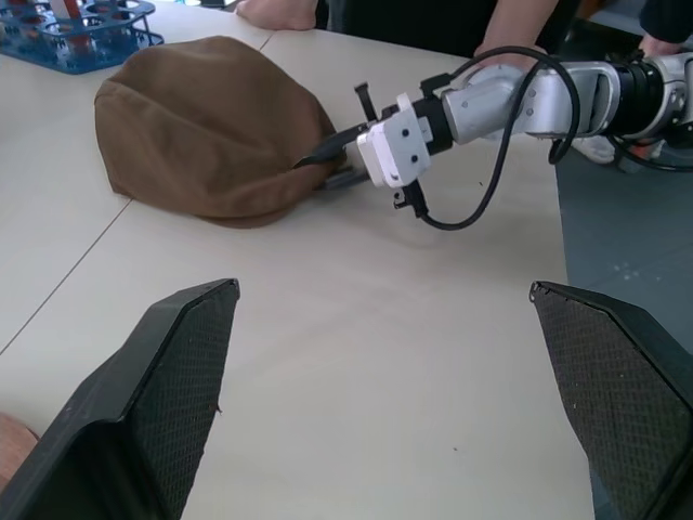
Of the point at x=157, y=147 and the point at x=234, y=298, the camera is closer to the point at x=234, y=298.
From the lens, the point at x=368, y=332 is about 31.3 centimeters away.
The z-distance from the camera to the point at x=584, y=120 is 32.9 centimeters.
Measured point to point, the point at x=304, y=146 and the point at x=679, y=356 are 38.7 centimeters apart.
From the lens, the point at x=679, y=356 is about 6.4 centimeters away.
